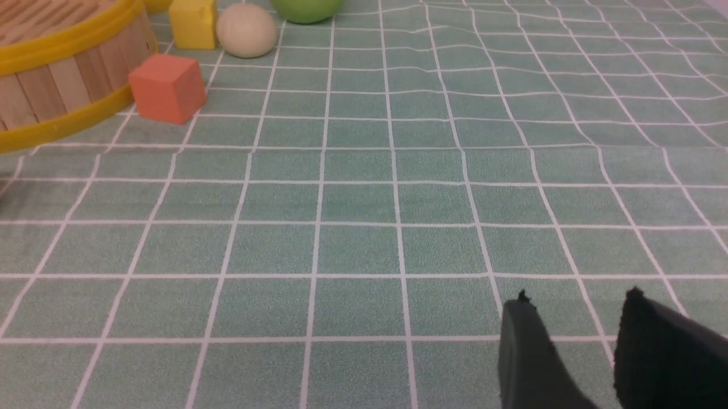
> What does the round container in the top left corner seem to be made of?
Wood or bamboo
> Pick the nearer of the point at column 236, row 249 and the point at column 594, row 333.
point at column 594, row 333
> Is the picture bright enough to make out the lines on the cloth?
Yes, they show clearly
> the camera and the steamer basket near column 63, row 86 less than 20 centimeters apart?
nope
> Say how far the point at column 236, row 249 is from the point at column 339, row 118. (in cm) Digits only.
13.8
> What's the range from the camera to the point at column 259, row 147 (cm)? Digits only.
35.3
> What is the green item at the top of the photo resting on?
The checked cloth
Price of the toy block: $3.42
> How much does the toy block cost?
$3.42
